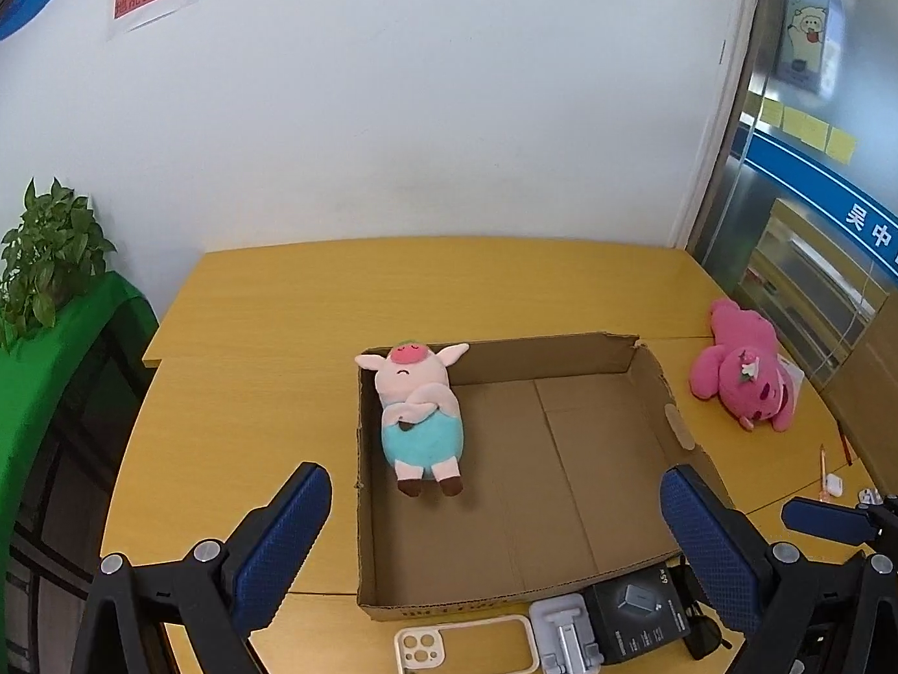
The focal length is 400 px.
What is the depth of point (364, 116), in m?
0.709
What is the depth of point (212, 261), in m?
0.782
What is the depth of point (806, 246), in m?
0.744
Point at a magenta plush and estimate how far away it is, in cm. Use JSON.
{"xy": [749, 374], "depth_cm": 56.6}
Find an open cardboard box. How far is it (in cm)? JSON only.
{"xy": [681, 428], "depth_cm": 50.6}
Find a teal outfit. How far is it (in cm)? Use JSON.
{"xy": [424, 440], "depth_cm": 42.3}
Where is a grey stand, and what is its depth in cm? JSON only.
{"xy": [565, 639], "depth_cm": 33.7}
